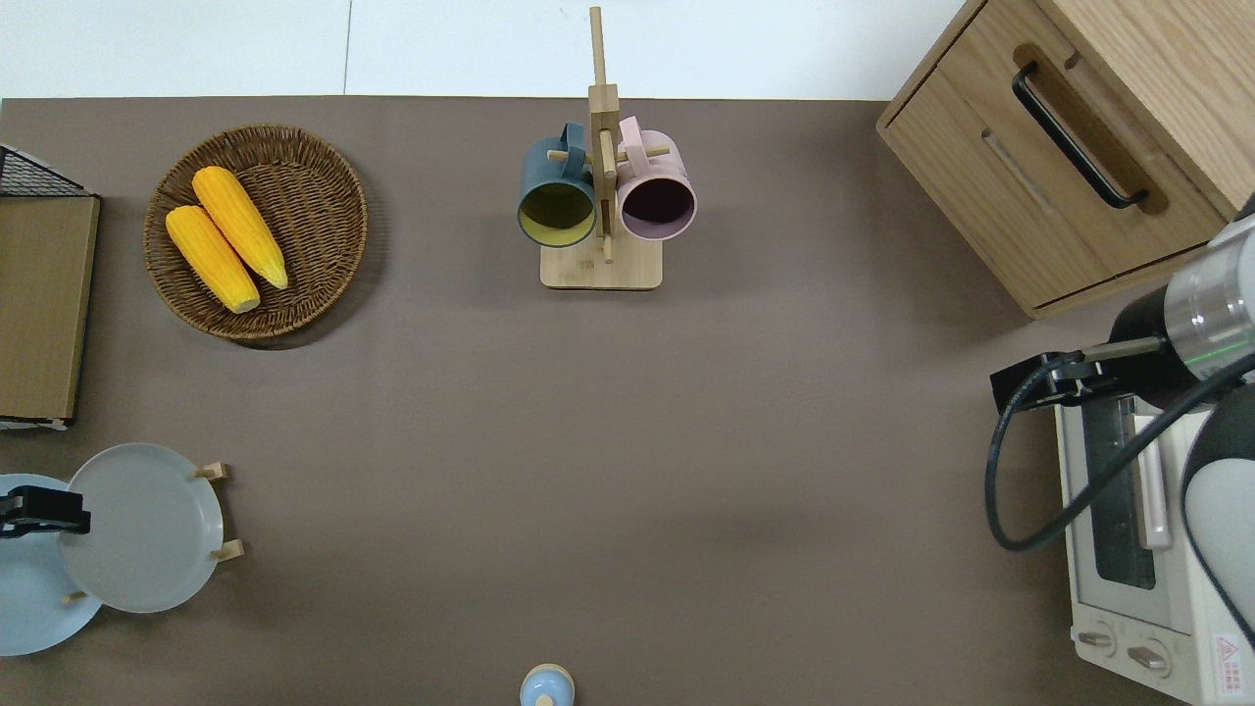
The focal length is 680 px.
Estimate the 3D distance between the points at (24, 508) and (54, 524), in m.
0.052
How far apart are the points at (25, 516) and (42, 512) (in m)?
0.015
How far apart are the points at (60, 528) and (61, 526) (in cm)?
0.2
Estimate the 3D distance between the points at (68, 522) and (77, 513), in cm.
1.1
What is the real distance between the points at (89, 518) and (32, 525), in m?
0.052
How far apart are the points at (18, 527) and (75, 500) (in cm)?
4.2
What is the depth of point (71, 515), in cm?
59.5
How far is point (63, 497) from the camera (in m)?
0.592
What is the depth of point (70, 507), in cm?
60.0
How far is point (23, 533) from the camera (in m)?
0.581
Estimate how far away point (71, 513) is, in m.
0.599
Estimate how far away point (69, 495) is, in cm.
59.8
